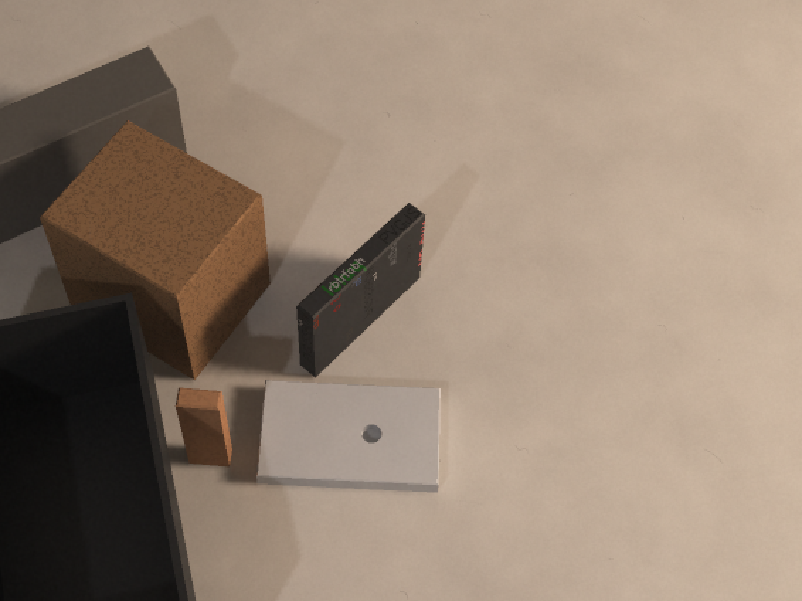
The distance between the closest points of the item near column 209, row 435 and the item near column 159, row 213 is 2.9 cm.
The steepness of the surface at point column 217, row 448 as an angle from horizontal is 90 deg.
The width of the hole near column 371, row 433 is 0.8 cm.
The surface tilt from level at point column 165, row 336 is 90 deg.
